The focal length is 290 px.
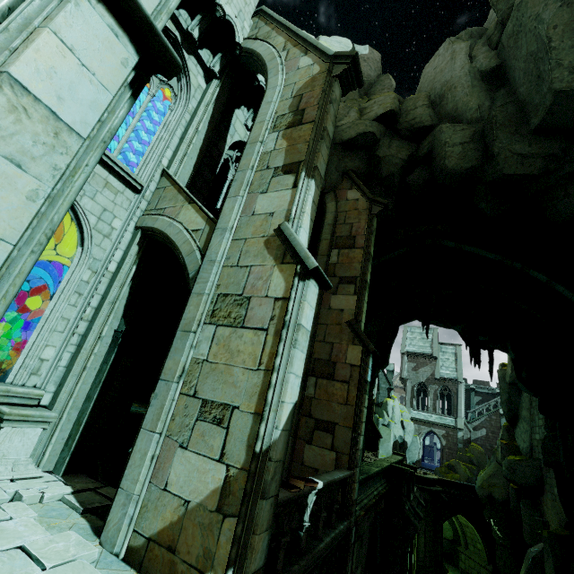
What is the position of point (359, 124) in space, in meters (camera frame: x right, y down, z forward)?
(3.49, -7.86, 13.86)

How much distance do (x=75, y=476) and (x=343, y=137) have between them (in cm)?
1564

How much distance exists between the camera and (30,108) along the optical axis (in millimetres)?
1651

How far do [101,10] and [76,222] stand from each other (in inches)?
272

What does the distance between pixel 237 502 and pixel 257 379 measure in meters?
1.66

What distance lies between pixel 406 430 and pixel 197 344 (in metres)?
42.3

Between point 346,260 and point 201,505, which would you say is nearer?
point 201,505

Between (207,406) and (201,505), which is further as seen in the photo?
(207,406)

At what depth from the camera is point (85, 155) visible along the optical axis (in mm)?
2047

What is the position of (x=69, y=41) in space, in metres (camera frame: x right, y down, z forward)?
(-1.38, -1.55, 1.81)

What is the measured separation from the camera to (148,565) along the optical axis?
4152 millimetres

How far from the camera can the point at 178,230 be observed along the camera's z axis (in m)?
7.55

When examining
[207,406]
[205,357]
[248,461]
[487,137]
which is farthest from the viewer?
[487,137]

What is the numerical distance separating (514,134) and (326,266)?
7965 mm

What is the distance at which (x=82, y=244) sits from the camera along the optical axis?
7.59 meters

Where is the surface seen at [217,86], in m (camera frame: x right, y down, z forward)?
(-2.68, -7.73, 11.06)

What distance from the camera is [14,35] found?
5.54 feet

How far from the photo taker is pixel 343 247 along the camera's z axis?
12.2 m

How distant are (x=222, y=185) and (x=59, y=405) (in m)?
13.5

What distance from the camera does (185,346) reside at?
5.57 m

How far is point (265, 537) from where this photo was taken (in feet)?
13.2

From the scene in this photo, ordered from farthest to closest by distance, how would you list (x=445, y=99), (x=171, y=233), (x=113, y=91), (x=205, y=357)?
(x=445, y=99)
(x=171, y=233)
(x=205, y=357)
(x=113, y=91)

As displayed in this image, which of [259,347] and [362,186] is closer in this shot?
[259,347]
